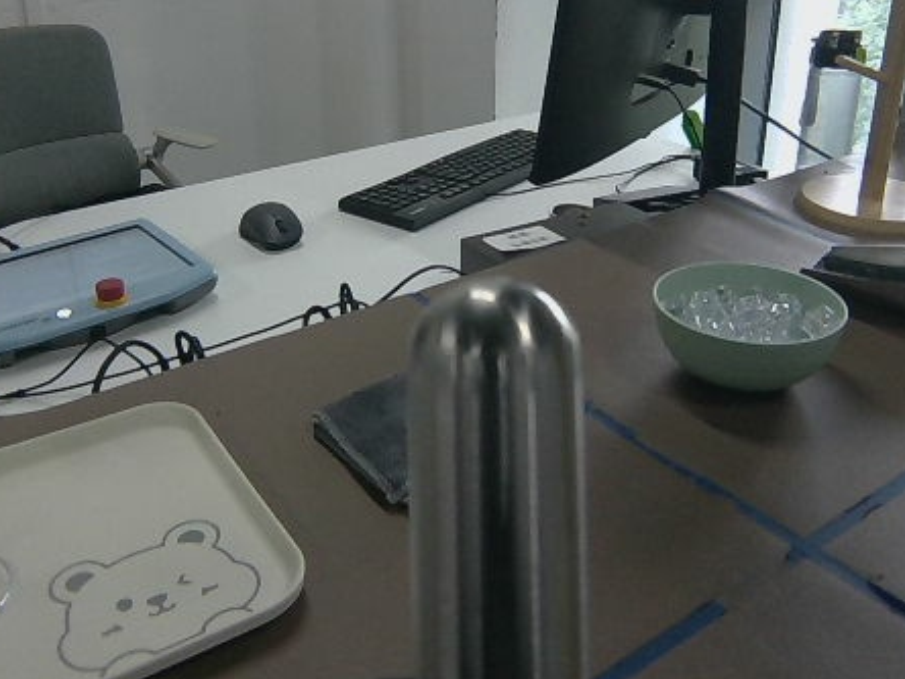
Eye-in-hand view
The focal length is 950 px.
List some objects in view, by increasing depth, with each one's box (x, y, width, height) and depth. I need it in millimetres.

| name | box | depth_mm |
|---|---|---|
| dark gray cloth | [312, 375, 96, 131] | 606 |
| green bowl | [652, 261, 196, 130] | 636 |
| black computer mouse | [238, 202, 66, 49] | 1207 |
| black keyboard | [338, 130, 198, 100] | 1328 |

